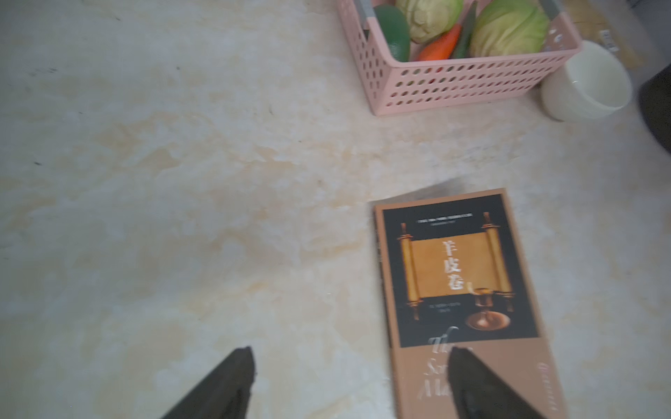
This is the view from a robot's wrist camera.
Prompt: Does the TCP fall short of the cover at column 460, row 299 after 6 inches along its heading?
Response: nope

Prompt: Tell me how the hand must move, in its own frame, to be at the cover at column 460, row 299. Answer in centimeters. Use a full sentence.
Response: The TCP reaches the cover at column 460, row 299 after a tool-frame translation of 11.9 centimeters to the right, 8.6 centimeters down and 11.1 centimeters forward.

